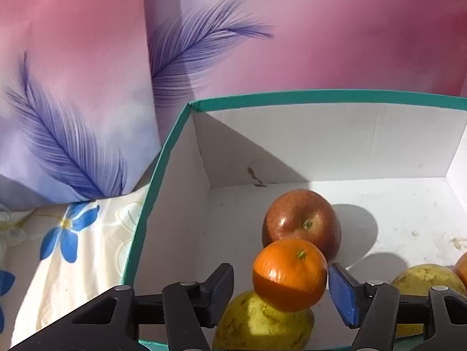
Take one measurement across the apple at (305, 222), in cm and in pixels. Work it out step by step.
True size ≈ 6.0 cm
Edges: (266, 213), (340, 231)
Size in pixels = √((340 - 266)² + (231 - 213)²) = 76 px
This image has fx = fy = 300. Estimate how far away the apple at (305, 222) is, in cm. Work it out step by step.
Distance = focal length · true size / size in pixels = 300 · 6.0 / 76 = 23.7 cm
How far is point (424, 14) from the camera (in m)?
0.251
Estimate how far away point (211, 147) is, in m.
0.281
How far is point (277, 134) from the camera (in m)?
0.277
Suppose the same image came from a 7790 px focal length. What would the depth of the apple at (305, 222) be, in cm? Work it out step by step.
Distance = focal length · true size / size in pixels = 7790 · 6.0 / 76 = 615.0 cm
